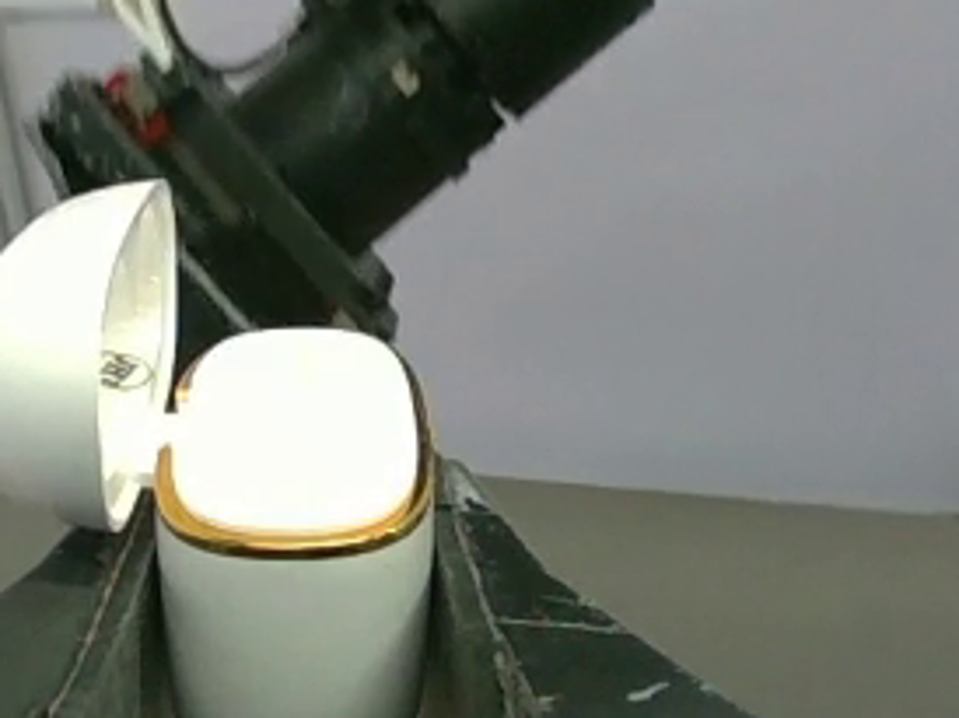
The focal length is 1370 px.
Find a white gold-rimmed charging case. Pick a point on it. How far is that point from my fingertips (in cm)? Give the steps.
Where the fingertips would meet: at (299, 494), depth ≈ 14.9 cm
White gold-rimmed charging case: at (285, 471), depth ≈ 11.1 cm
Forward = object depth − fingertip depth = 11.1 − 14.9 = -3.8 cm
Right of the fingertips ≈ -0.1 cm
Down from the fingertips ≈ -0.7 cm
Total distance = √(forward² + right² + down²) = √((-3.8)² + (-0.1)² + (-0.7)²) = 3.9 cm
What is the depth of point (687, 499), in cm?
79.4
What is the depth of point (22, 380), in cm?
10.9
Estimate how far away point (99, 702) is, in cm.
8.4
